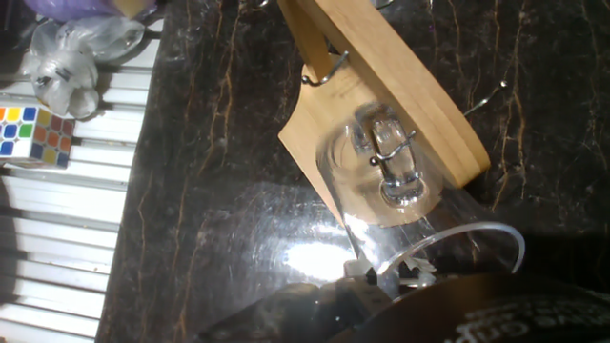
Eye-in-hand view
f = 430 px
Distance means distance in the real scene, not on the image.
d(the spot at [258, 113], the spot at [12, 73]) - 318 mm
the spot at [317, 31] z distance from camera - 362 mm
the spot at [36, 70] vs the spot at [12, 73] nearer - the spot at [36, 70]
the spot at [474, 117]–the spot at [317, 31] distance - 174 mm
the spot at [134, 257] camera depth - 451 mm
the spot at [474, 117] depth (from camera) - 418 mm
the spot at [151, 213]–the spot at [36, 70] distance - 191 mm
